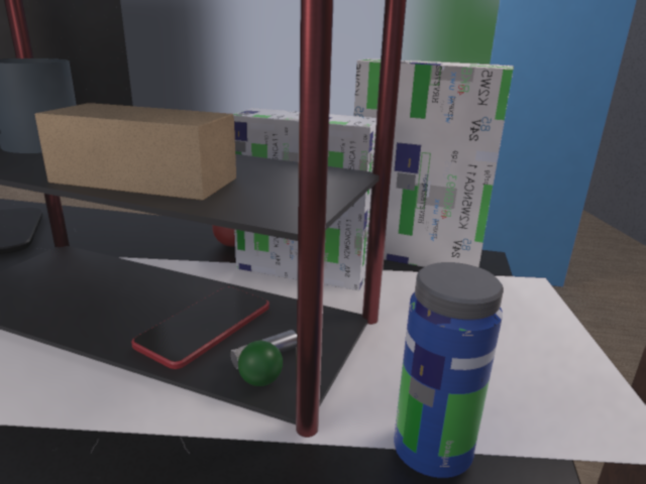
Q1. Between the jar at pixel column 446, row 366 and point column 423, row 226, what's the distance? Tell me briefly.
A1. Roughly 36.6 centimeters.

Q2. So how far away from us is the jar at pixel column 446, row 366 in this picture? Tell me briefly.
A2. About 31.8 centimeters.

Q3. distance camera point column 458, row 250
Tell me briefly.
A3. Roughly 66.0 centimeters.

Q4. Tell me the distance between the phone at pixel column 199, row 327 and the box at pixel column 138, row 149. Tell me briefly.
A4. approx 20.1 centimeters

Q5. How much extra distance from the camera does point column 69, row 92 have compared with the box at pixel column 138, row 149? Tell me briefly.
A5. Something like 13.8 centimeters.

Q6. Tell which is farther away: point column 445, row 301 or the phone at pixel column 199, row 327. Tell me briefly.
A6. The phone at pixel column 199, row 327, by depth.

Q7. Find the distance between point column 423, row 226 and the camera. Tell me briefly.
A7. That's 66.5 centimeters.

